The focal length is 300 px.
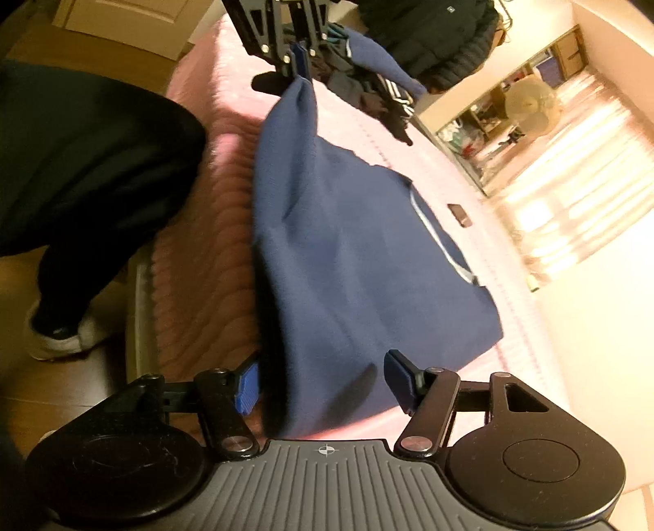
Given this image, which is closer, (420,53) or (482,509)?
(482,509)

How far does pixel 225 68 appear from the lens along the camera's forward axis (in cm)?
35.8

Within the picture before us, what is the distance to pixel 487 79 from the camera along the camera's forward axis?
1.639 m

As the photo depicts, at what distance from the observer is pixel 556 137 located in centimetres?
167.3

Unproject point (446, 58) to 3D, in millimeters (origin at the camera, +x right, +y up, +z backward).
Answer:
(610, 1072, -1126)

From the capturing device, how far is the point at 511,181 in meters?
2.001

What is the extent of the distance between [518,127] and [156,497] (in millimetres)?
2587

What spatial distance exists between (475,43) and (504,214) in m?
1.397

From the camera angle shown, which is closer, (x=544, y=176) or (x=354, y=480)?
(x=354, y=480)

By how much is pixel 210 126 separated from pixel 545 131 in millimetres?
2400

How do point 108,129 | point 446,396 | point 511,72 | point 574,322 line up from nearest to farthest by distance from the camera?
point 446,396 < point 108,129 < point 574,322 < point 511,72

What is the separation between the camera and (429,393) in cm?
7.6

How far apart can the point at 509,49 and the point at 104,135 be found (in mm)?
2475

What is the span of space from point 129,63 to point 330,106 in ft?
4.715

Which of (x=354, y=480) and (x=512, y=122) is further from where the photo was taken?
(x=512, y=122)

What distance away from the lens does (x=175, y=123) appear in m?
0.262

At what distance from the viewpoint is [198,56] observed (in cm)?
48.9

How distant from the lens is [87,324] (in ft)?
1.470

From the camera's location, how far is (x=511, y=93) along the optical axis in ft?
5.362

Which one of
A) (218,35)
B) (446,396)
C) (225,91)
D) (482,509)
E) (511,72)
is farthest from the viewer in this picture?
(511,72)

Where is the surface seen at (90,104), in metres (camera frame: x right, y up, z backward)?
(-0.213, 0.156, -0.181)

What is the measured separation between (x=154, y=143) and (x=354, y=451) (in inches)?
12.05

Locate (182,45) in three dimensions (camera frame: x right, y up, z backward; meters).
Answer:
(-0.830, 1.345, -1.247)
